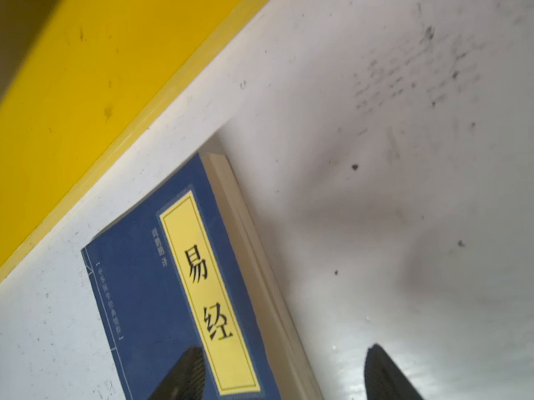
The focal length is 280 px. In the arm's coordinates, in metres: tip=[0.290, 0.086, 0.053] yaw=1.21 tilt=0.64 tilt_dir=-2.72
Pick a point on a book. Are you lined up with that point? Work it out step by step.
Book: pixel (185, 289)
Where the gripper would land if it went straight down: (324, 311)
Gap right in the picture ≈ -0.070 m
Gap up in the picture ≈ 0.006 m
Picture right, in the arm's axes = (cos(yaw), sin(yaw)) = (cos(1.21), sin(1.21)) = (0.353, 0.936)
Picture up, in the arm's axes = (-sin(yaw), cos(yaw)) = (-0.936, 0.353)
Move = gap right × picture right + gap up × picture up = -0.070 × (0.353, 0.936) + 0.006 × (-0.936, 0.353) = (-0.030, -0.063) m
Target = tip + move = (0.290, 0.086) + (-0.030, -0.063) = (0.260, 0.023) m
Distance to move = √((-0.030)² + (-0.063)²) = 0.070 m
Lined up (within 0.02 m)? 0.070 ≥ 0.02, so no
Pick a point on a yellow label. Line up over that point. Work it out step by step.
Yellow label: pixel (196, 261)
Where the gripper would land if it went straight down: (324, 311)
Gap right in the picture ≈ -0.060 m
Gap up in the picture ≈ 0.020 m
Picture right, in the arm's axes = (cos(yaw), sin(yaw)) = (cos(1.21), sin(1.21)) = (0.353, 0.936)
Picture up, in the arm's axes = (-sin(yaw), cos(yaw)) = (-0.936, 0.353)
Move = gap right × picture right + gap up × picture up = -0.060 × (0.353, 0.936) + 0.020 × (-0.936, 0.353) = (-0.040, -0.049) m
Target = tip + move = (0.290, 0.086) + (-0.040, -0.049) = (0.250, 0.037) m
Distance to move = √((-0.040)² + (-0.049)²) = 0.063 m
Lined up before moving (within 0.02 m)? 0.063 ≥ 0.02, so no
